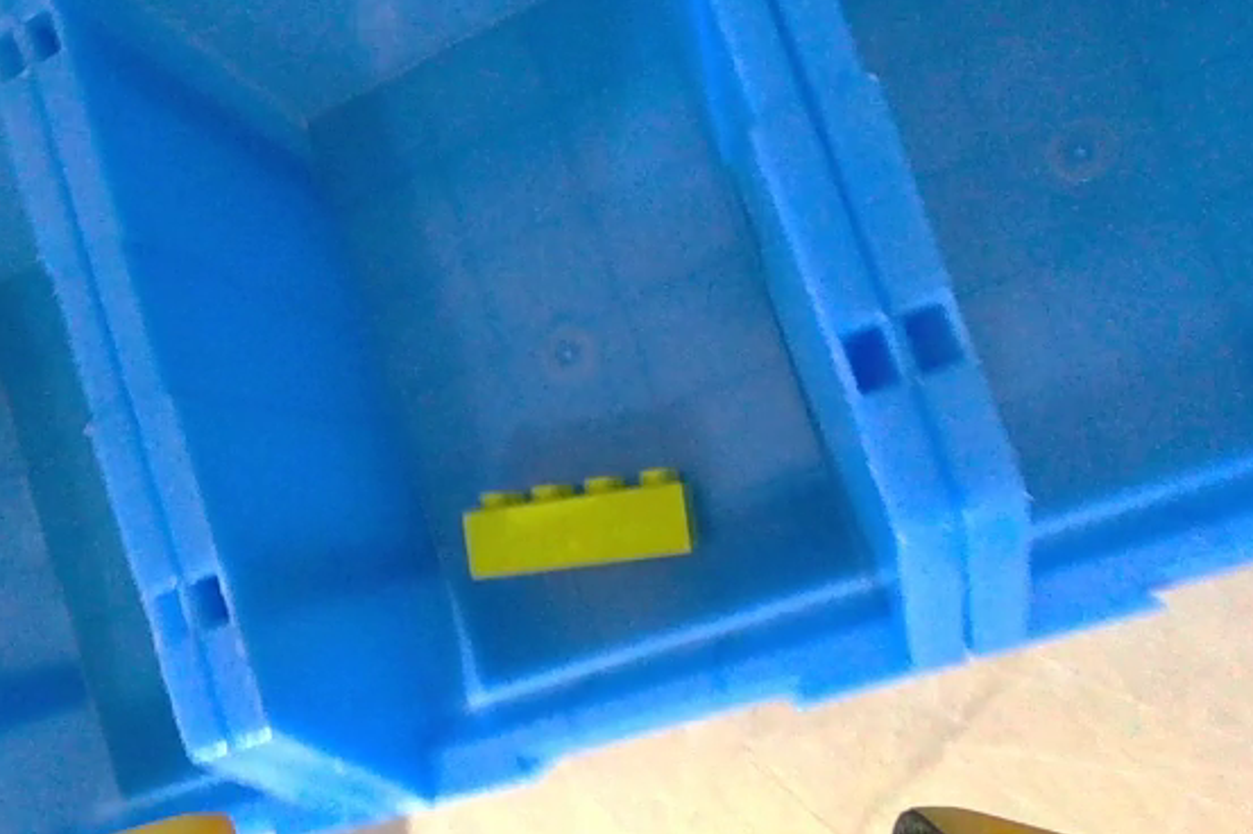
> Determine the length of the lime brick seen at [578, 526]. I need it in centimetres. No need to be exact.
I make the lime brick seen at [578, 526] about 7 cm.
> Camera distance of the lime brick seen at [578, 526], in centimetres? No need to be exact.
Estimated at 25 cm.
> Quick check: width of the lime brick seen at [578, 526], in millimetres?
About 25 mm.
